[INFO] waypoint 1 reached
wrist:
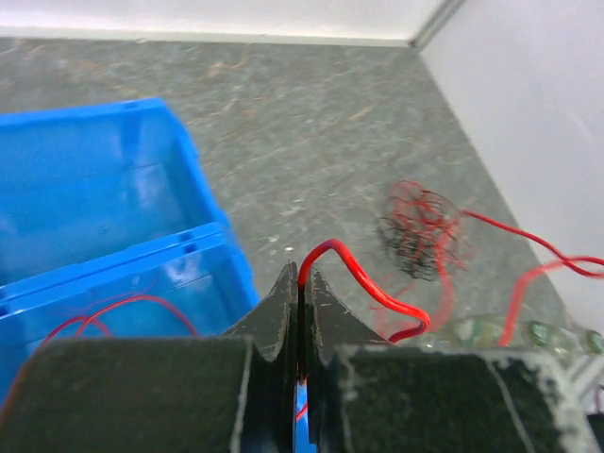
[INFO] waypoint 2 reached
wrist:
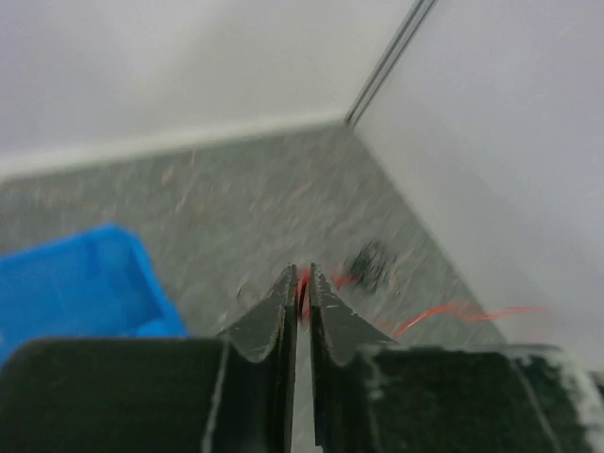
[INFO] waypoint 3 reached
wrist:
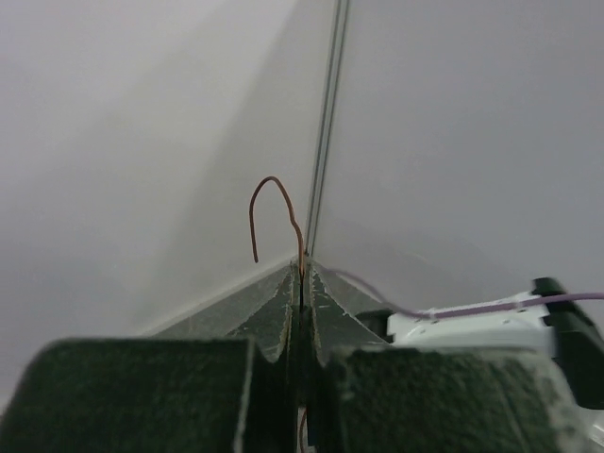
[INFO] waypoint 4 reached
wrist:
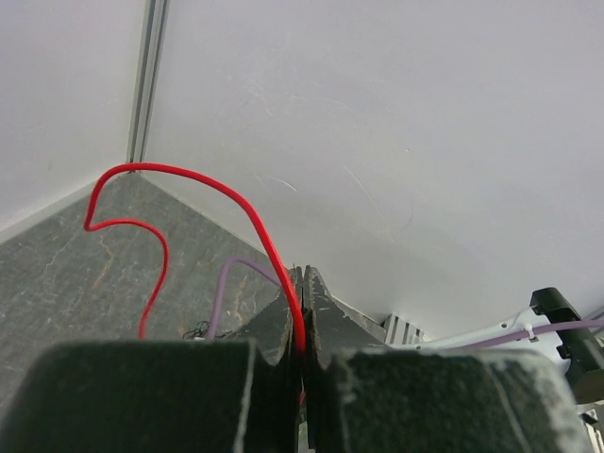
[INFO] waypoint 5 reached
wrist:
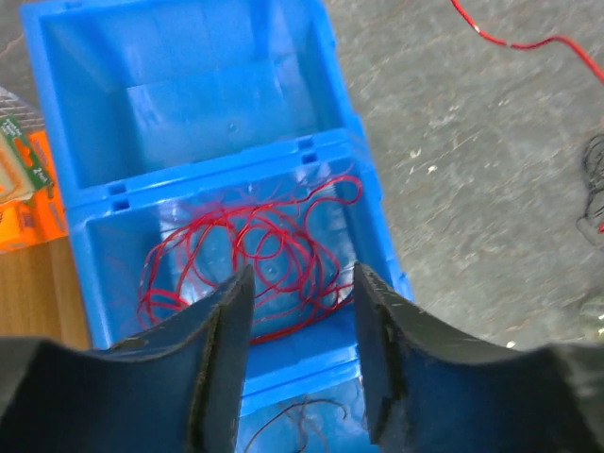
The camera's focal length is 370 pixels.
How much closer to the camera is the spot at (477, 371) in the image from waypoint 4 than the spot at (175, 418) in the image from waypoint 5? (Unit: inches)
1.3 inches.
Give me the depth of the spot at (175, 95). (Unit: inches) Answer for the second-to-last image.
30.4 inches.
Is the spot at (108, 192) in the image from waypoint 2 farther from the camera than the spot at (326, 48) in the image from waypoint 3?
No.
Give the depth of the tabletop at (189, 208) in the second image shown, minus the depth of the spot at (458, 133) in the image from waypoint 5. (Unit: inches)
9.5 inches.
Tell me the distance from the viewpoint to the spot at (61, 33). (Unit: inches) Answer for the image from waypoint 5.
10.9 inches.
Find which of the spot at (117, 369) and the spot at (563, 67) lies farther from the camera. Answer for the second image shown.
The spot at (563, 67).
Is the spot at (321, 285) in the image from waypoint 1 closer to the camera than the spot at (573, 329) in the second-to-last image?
Yes.
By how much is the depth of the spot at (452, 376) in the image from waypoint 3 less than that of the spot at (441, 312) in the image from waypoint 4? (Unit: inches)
31.7 inches.
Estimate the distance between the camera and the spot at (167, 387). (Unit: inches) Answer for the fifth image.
2.4 inches.
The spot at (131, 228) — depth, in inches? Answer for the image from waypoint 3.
28.7 inches.
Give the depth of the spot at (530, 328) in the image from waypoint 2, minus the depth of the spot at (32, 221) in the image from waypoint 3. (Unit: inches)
7.0 inches.
